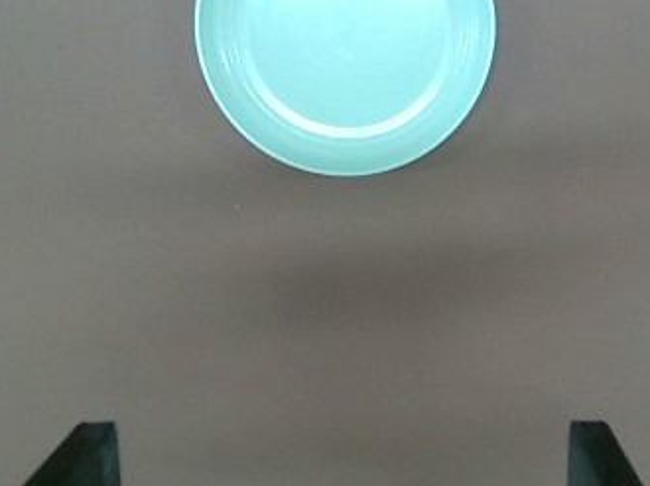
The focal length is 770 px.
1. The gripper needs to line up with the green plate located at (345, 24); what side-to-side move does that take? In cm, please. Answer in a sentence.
Taken left-right from the claw, the green plate is located 2 cm to the left.
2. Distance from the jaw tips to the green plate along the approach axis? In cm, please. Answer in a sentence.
Projected onto the approach axis, the distance from the fingertips to the green plate comes to 37 cm.
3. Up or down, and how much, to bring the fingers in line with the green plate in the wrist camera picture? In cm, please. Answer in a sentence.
To bring the jaws onto the green plate vertically in the wrist view, the gripper should travel 12 cm up.
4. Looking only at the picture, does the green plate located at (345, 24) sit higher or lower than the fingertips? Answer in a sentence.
In the picture, the green plate located at (345, 24) appears higher than the fingertips.
